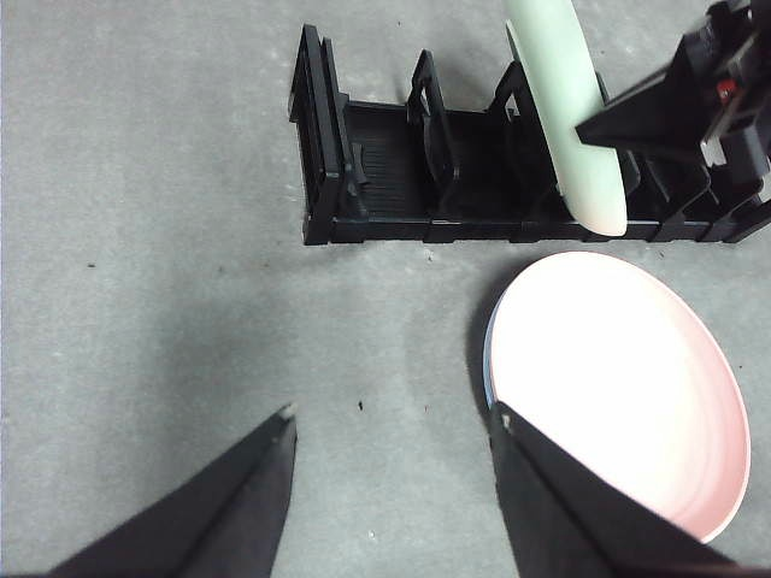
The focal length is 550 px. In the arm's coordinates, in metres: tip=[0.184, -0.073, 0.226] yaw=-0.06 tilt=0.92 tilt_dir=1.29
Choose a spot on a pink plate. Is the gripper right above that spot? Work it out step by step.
Pink plate: pixel (600, 355)
Where the gripper would land: (290, 532)
Gap right in the image ≈ 0.214 m
Gap up in the image ≈ 0.124 m
Image right, in the arm's axes = (cos(yaw), sin(yaw)) = (cos(-0.06), sin(-0.06)) = (0.998, -0.060)
Image up, in the arm's axes = (-sin(yaw), cos(yaw)) = (0.060, 0.998)
Move = gap right × image right + gap up × image up = 0.214 × (0.998, -0.060) + 0.124 × (0.060, 0.998) = (0.221, 0.111) m
New position = tip + move = (0.184, -0.073) + (0.221, 0.111) = (0.405, 0.038) m
Distance to move = √(0.221² + 0.111²) = 0.247 m
Lined up (within 0.02 m)? 0.247 ≥ 0.02, so no
